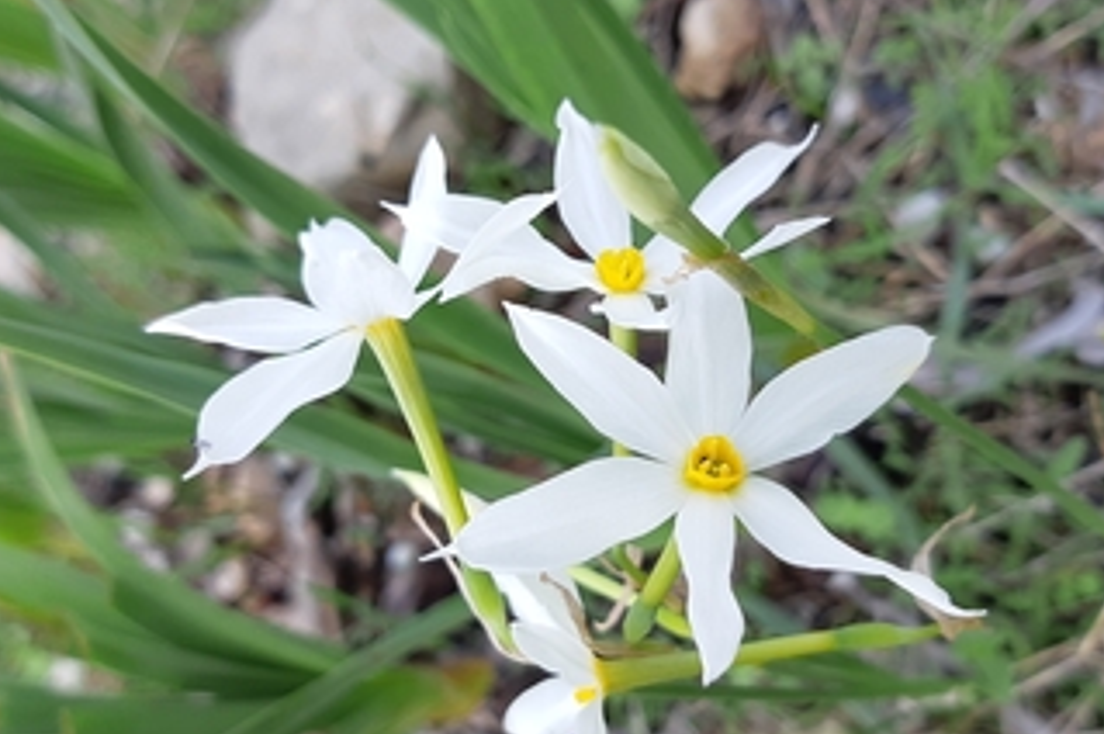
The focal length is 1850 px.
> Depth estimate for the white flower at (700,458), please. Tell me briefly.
The depth of the white flower at (700,458) is 0.144 meters.
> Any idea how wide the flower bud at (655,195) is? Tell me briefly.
Edge to edge, the flower bud at (655,195) spans 0.004 meters.
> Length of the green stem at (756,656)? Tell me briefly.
The maximum extent of the green stem at (756,656) is roughly 0.028 meters.
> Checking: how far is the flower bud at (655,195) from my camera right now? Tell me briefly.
The estimated depth of the flower bud at (655,195) from the camera is 0.128 meters.
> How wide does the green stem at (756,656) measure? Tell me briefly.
The real-world width of the green stem at (756,656) is close to 0.002 meters.
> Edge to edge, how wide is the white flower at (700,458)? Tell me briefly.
Width-wise, the white flower at (700,458) comes in at 0.037 meters.
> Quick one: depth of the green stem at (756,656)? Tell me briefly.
Measured from the camera, the green stem at (756,656) is 0.159 meters away.
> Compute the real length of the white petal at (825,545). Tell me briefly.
The overall length of the white petal at (825,545) works out to 0.021 meters.
